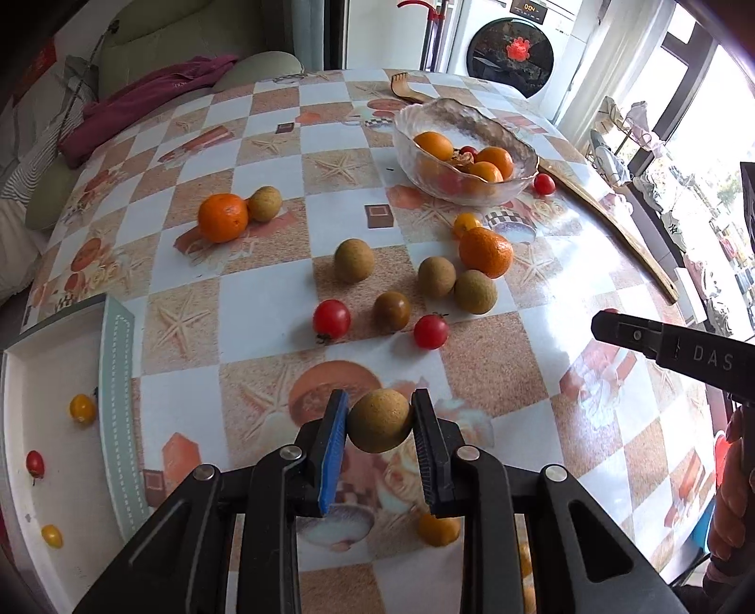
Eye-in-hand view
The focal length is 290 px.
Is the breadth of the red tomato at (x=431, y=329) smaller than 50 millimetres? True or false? True.
